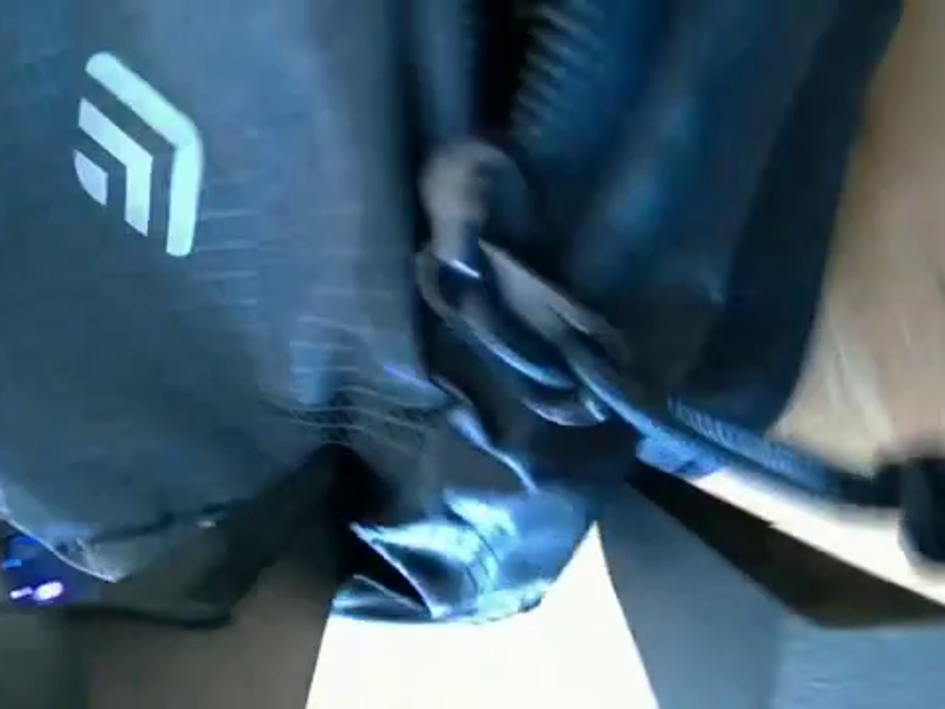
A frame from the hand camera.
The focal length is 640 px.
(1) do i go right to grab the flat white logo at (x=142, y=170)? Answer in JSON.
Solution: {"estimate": false}
